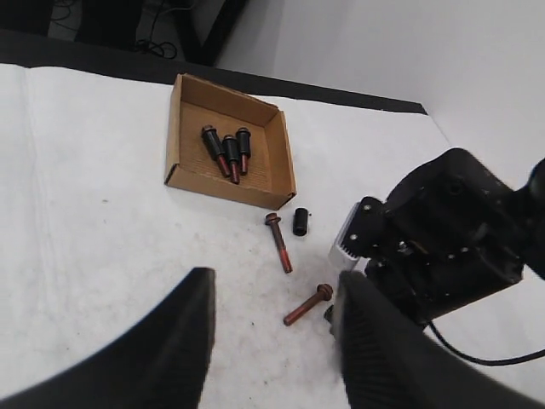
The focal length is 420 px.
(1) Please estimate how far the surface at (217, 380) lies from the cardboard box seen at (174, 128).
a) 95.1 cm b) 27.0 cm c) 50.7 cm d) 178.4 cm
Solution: b) 27.0 cm
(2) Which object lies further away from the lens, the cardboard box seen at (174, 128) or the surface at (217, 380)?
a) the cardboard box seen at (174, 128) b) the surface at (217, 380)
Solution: a) the cardboard box seen at (174, 128)
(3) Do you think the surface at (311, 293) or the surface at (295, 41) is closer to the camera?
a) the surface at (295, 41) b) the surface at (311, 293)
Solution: b) the surface at (311, 293)
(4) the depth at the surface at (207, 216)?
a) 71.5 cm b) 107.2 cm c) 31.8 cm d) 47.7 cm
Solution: d) 47.7 cm
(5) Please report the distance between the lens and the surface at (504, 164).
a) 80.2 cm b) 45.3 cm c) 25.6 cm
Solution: a) 80.2 cm
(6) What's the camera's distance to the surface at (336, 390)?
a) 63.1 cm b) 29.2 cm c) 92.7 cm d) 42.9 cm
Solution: d) 42.9 cm
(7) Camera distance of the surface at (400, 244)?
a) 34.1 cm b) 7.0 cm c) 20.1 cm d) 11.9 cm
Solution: a) 34.1 cm
